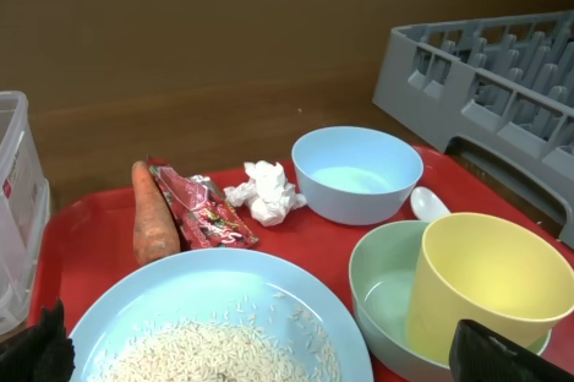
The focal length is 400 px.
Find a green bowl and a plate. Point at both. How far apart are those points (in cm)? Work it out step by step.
Green bowl: at (384, 257), depth ≈ 29.8 cm
Plate: at (193, 284), depth ≈ 29.7 cm
Difference in the image plane ≈ 14.4 cm
Depth difference = 29.8 - 29.7 = 0.1 cm
Distance = √(difference in the image plane² + depth difference²) = √(14.4² + 0.1²) = 14.4 cm
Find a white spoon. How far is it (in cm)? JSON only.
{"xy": [422, 196], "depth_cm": 37.7}
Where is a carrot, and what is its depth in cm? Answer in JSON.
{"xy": [156, 235], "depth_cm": 30.0}
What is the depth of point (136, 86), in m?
0.587
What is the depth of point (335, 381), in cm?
24.2
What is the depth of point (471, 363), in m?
0.086
